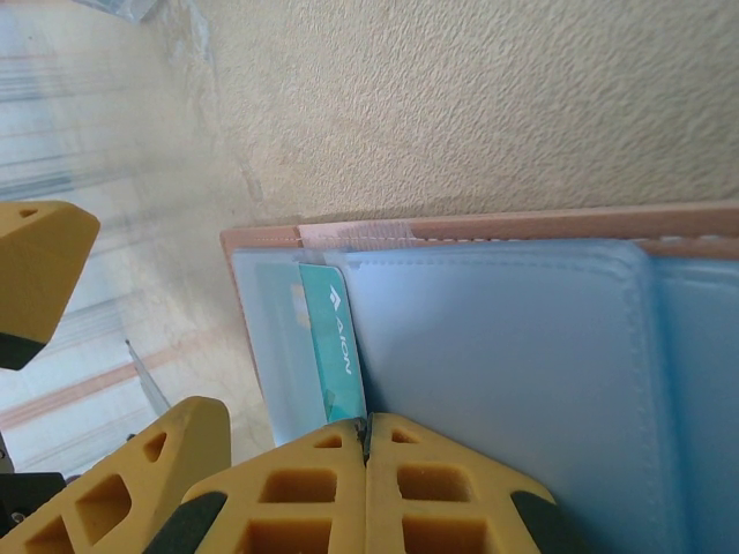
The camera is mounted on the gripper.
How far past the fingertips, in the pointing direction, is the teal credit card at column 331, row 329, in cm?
Roughly 1.8 cm
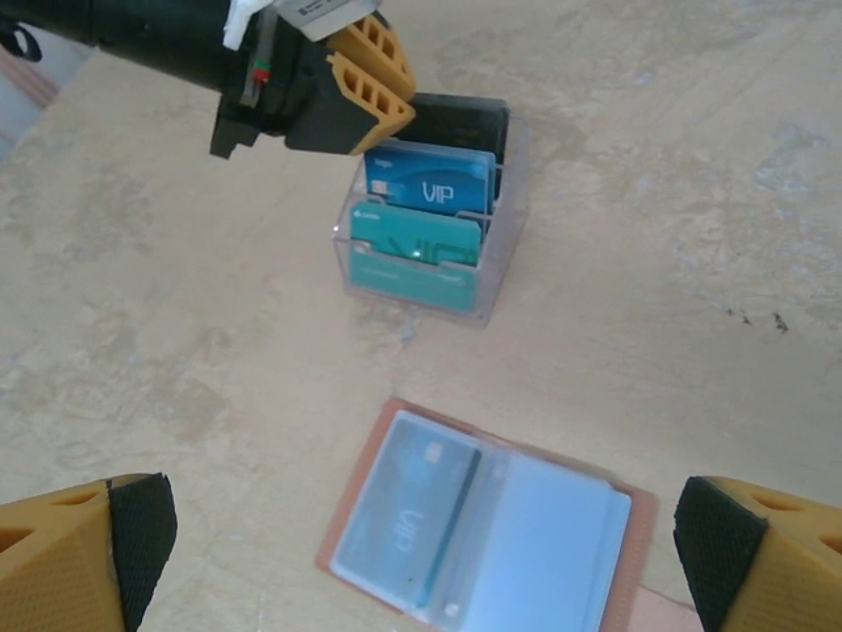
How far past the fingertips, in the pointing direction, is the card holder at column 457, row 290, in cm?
Roughly 22.9 cm
